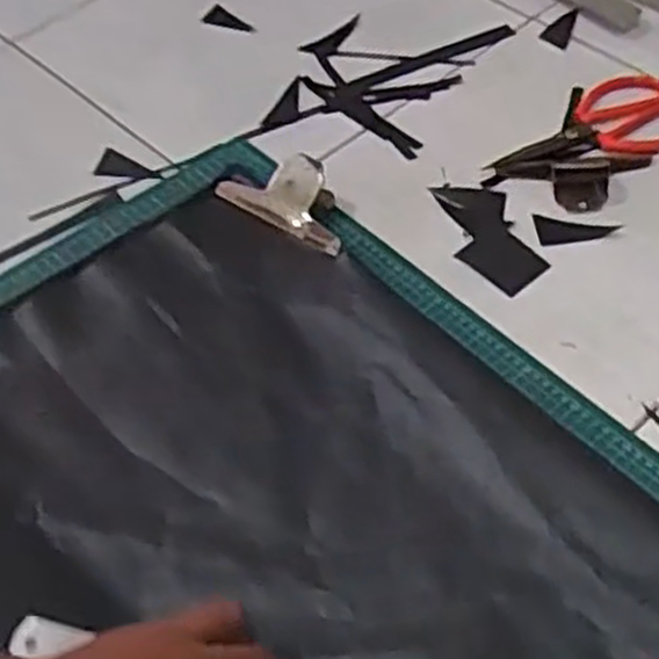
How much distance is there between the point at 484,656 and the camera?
53.8 cm

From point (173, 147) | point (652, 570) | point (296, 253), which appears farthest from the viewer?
point (173, 147)

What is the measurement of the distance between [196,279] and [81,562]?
0.844 ft

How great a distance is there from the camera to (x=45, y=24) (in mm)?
1064

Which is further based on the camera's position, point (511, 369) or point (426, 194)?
point (426, 194)

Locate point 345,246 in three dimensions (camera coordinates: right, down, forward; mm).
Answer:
(15, -69, 782)

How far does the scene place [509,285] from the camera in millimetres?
761

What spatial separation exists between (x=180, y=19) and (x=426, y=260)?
46.2 cm

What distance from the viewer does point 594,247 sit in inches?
30.22

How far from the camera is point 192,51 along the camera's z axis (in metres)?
1.014

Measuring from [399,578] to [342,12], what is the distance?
2.271ft

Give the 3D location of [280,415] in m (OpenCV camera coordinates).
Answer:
(-0.036, 0.065, 0.680)

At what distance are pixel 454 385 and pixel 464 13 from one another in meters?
0.510

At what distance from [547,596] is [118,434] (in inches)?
13.13

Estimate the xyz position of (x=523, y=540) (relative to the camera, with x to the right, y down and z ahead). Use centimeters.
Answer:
(12.7, 13.8, 57.8)

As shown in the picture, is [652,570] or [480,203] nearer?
[652,570]

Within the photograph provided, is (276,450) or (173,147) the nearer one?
(276,450)

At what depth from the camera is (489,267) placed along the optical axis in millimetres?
776

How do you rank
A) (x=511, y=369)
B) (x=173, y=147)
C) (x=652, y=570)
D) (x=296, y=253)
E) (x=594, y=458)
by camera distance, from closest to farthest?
(x=652, y=570)
(x=594, y=458)
(x=511, y=369)
(x=296, y=253)
(x=173, y=147)

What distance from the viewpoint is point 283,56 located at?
100.1 cm

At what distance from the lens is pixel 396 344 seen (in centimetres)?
70.6

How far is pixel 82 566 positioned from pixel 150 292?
0.247 m

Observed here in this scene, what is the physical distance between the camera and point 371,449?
0.651 meters
